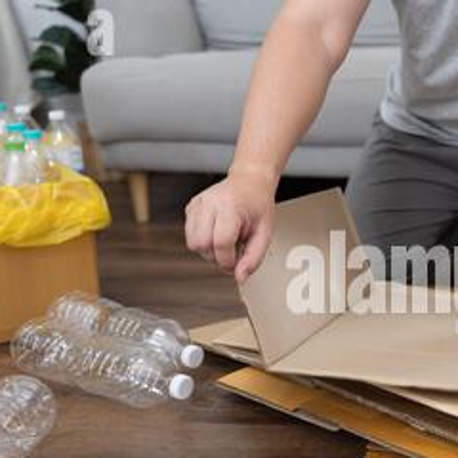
Question: The brown cardboard box located at column 33, row 279 nearer to the lens than the surface at column 176, row 67?
1) Yes
2) No
Answer: 1) Yes

Question: what depth is the flattened cardboard sheet located at column 428, row 334 at
1) 1.9m
2) 0.9m
Answer: 1) 1.9m

Question: Please verify whether the lens is less than 3.2m from the clear plastic bottle located at column 98, row 365.
1) No
2) Yes
Answer: 2) Yes

Question: What's the distance from my viewpoint to the surface at column 161, row 409?
1) 3.3m
2) 2.0m
Answer: 2) 2.0m

Question: Tell me how far into the scene the surface at column 449, row 75 sits, measured from the camera.
1) 3.4m
2) 2.1m
Answer: 2) 2.1m

